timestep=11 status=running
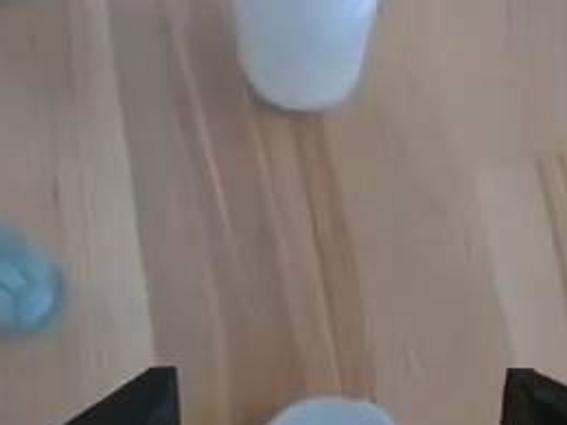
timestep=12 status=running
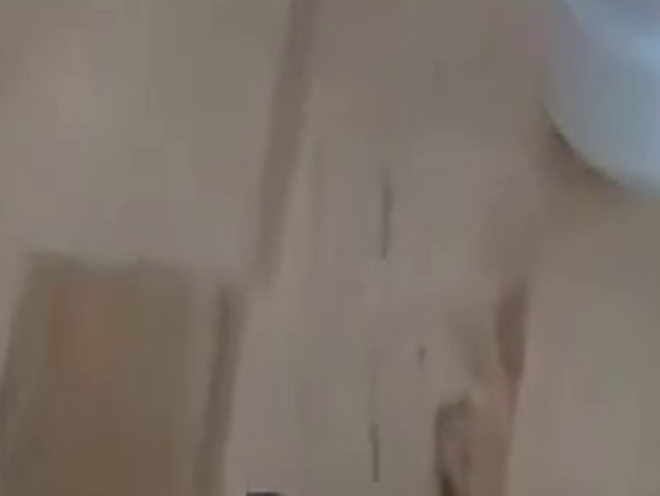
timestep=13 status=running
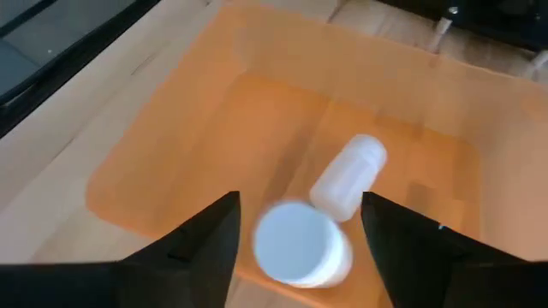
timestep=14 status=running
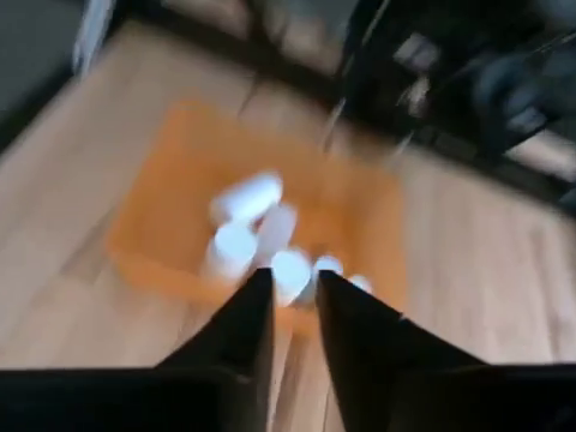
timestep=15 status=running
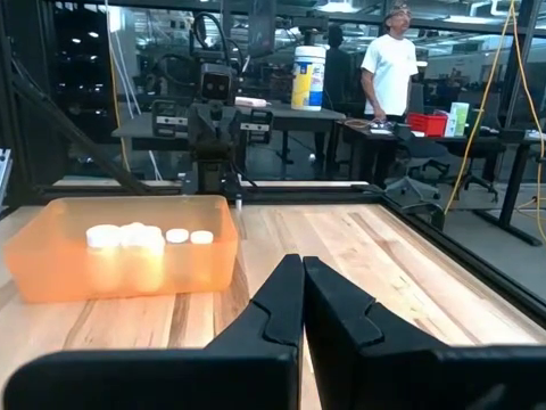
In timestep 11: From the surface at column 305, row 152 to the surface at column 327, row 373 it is 6 cm.
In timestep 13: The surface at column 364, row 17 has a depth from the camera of 32 cm.
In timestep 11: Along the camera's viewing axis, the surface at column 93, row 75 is 19 cm out.
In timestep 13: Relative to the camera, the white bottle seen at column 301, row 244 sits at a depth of 12 cm.
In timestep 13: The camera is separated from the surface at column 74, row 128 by 23 cm.
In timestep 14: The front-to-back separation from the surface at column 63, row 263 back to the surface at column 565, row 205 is 31 cm.
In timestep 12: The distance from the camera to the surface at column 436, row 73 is 19 cm.
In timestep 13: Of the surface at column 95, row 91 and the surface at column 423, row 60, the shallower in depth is the surface at column 423, row 60.
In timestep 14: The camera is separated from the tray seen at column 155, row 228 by 36 cm.
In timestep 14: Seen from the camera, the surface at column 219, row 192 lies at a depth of 41 cm.
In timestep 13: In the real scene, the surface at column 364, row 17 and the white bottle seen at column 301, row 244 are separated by 29 cm, point to point.
